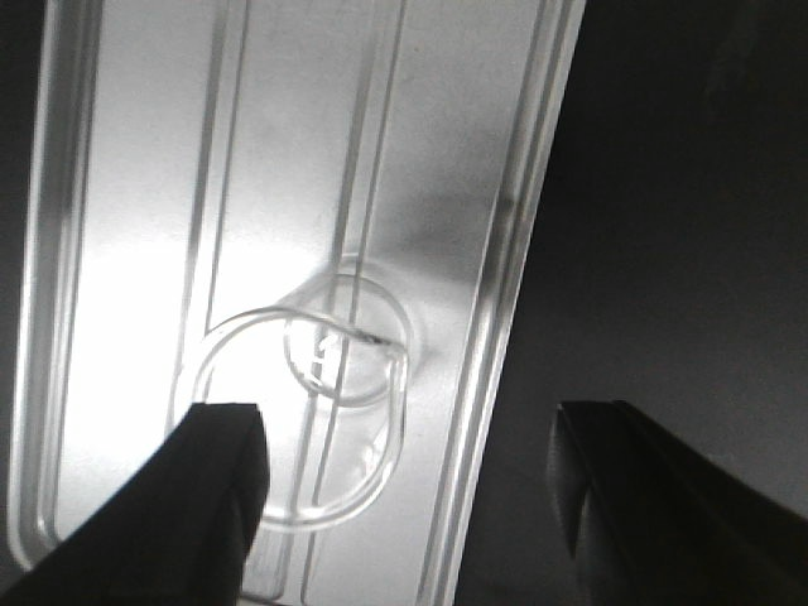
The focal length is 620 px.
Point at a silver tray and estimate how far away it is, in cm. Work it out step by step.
Pixel: (332, 160)
Edges: (25, 270), (512, 308)
Span in pixels = √((512 − 25)² + (308 − 270)²) = 488 px
Actual span ≈ 15.3 cm
Depth = focal length × actual span / span in pixels = 620 × 15.3 / 488 = 19.4 cm
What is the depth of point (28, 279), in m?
0.200
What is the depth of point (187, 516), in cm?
7.8
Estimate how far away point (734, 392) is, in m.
0.183
